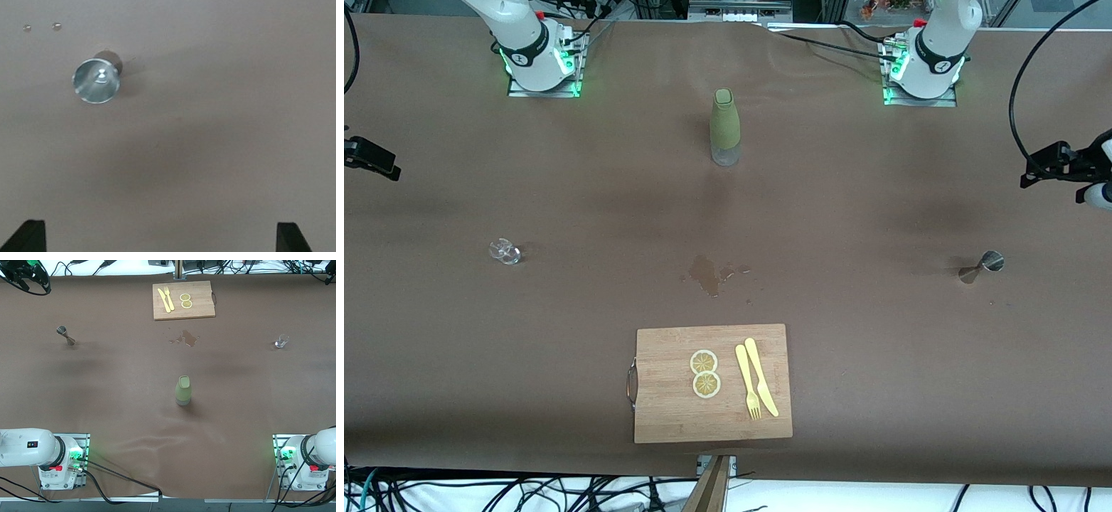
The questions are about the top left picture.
| up/down move to align with the small steel double-cone jigger at <95, 82> (tool frame) | up: 3.9 centimeters |
| fingertip plane to the small steel double-cone jigger at <95, 82> | 25.1 centimeters |
| lateral correction for the small steel double-cone jigger at <95, 82> | left |
